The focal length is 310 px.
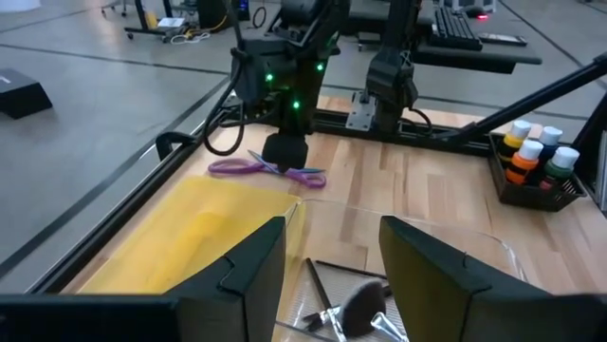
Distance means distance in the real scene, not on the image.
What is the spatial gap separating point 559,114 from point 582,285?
2.869 meters

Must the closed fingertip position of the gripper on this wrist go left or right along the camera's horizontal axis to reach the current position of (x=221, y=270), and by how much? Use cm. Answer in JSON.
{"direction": "left", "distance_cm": 2.9}

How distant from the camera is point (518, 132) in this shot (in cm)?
51.9

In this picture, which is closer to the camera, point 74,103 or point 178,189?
point 178,189

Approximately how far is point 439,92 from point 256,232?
3.159m

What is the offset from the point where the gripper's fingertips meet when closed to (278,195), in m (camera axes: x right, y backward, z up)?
(-0.049, -0.318, -0.010)

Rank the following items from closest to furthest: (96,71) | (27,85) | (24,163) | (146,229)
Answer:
(146,229) < (24,163) < (27,85) < (96,71)

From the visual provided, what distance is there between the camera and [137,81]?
9.849 feet

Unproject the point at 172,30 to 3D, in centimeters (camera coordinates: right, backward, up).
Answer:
(-173.6, -394.1, 184.8)

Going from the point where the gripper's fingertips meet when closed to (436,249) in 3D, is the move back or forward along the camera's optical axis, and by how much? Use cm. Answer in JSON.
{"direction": "back", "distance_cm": 3.1}

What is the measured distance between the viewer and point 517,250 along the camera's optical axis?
0.438 m

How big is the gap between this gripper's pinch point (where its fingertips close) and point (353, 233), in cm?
36.2

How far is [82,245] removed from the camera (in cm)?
41.3

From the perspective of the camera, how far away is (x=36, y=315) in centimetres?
3.5

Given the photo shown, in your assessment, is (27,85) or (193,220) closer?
(193,220)

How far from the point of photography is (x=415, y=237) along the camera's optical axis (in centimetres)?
8.6

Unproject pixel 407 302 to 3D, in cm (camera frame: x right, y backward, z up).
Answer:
(2.8, -8.4, -3.6)

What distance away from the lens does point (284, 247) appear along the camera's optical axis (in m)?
0.097

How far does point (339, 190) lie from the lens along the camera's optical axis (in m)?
0.533

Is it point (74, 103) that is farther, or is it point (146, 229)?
point (74, 103)

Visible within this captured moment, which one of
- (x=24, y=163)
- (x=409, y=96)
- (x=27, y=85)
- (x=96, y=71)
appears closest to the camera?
(x=409, y=96)

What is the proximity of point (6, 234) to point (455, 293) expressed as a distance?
219.4cm

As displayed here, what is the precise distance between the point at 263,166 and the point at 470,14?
1218 millimetres

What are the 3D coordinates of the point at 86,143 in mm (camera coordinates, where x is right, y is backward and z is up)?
(-1577, -2184, 215)

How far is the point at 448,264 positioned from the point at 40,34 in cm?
565.6

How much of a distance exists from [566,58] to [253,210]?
15.474ft

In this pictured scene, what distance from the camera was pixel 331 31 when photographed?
1.247 feet
